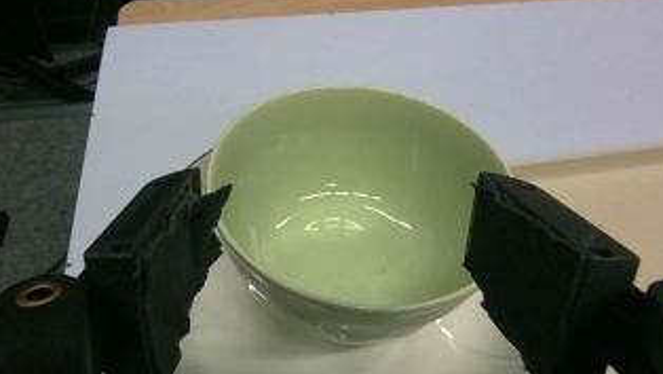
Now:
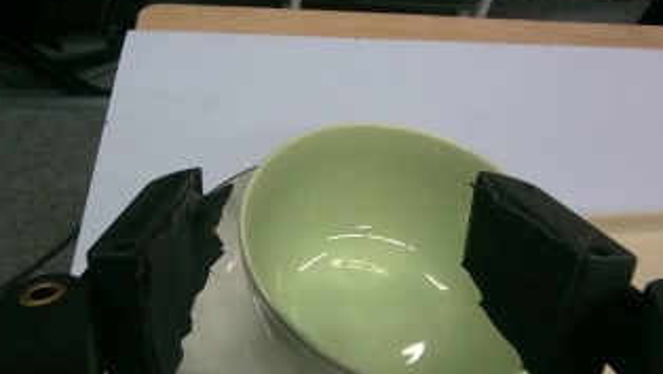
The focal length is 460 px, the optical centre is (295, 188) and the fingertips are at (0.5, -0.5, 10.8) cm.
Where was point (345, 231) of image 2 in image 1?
[318, 190]
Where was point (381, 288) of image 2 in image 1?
[357, 241]
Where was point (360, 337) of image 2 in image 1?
[339, 282]
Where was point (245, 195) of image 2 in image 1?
[211, 159]
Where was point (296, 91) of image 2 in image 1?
[273, 69]
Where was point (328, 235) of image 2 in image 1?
[301, 195]
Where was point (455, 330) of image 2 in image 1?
[423, 264]
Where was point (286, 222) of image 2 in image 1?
[257, 185]
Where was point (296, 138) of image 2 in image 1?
[259, 104]
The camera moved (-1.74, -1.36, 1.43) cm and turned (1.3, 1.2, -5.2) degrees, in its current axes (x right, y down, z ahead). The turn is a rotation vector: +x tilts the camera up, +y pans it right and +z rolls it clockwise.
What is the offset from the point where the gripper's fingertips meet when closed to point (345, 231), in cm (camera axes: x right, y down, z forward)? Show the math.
Match in image 1: (318, 190)
Lens distortion: small
Corrected for the turn = (318, 190) rotated by (-1.3, -1.2, 5.2) degrees = (308, 202)
Parallax in x = 308 − 345 = -37 px
Pixels from centre = 308 − 295 = 13 px
Depth = (focal length × move right − pixels from centre × move ahead) / parallax = (460 × (-1.74) − 13 × 1.43) / (-37) = (-800.4 − 18.59) / (-37) = -818.99 / (-37) = 22.1 cm
Right of the camera = (x − centre x) × depth / focal length = (345 − 295) × 22.1 / 460 = 2.4 cm
Down from the camera = (y − centre y) × depth / focal length = (231 − 188) × 22.1 / 460 = 2.1 cm
From the fingertips = (right, down, depth) − fingertips = (2.4, 2.1, 22.1) − (0.5, -0.5, 10.8) = (1.9, 2.6, 11.3) cm
Would closing now pinch that exact spot? no
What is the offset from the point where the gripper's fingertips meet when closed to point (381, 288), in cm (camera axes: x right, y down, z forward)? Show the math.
Match in image 1: (357, 241)
Lens distortion: small
Corrected for the turn = (357, 241) rotated by (-1.3, -1.2, 5.2) degrees = (342, 256)
Parallax in x = 342 − 381 = -39 px
Pixels from centre = 342 − 295 = 47 px
Depth = (focal length × move right − pixels from centre × move ahead) / parallax = (460 × (-1.74) − 47 × 1.43) / (-39) = (-800.4 − 67.21) / (-39) = -867.61 / (-39) = 22.2 cm
Right of the camera = (x − centre x) × depth / focal length = (381 − 295) × 22.2 / 460 = 4.2 cm
Down from the camera = (y − centre y) × depth / focal length = (288 − 188) × 22.2 / 460 = 4.8 cm
From the fingertips = (right, down, depth) − fingertips = (4.2, 4.8, 22.2) − (0.5, -0.5, 10.8) = (3.7, 5.3, 11.4) cm
Would closing now pinch that exact spot? no
